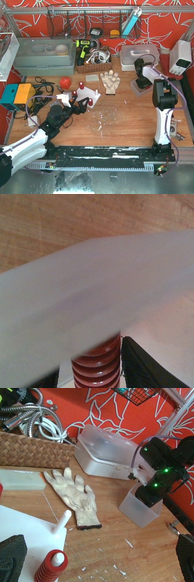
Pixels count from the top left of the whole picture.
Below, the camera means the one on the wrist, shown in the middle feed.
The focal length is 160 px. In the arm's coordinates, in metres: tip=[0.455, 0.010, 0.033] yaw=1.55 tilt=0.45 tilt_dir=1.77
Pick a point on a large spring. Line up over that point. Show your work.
Large spring: at (97, 366)
Where the gripper would land: (91, 344)
Error right in the image ≈ -0.002 m
Error up in the image ≈ -0.004 m
Image right, in the arm's axes = (cos(yaw), sin(yaw)) = (cos(1.55), sin(1.55)) = (0.021, 1.000)
Image up, in the arm's axes = (-sin(yaw), cos(yaw)) = (-1.000, 0.021)
Move = error right * image right + error up * image up = -0.002 * (0.021, 1.000) + (-0.004) * (-1.000, 0.021) = (0.004, -0.002) m
Target = tip + move = (0.455, 0.010) + (0.004, -0.002) = (0.459, 0.008) m
Length of the move = sqrt(0.004^2 + (-0.002)^2) = 0.004 m
Lined up to begin with (within 0.02 m)? 0.004 < 0.02, so yes
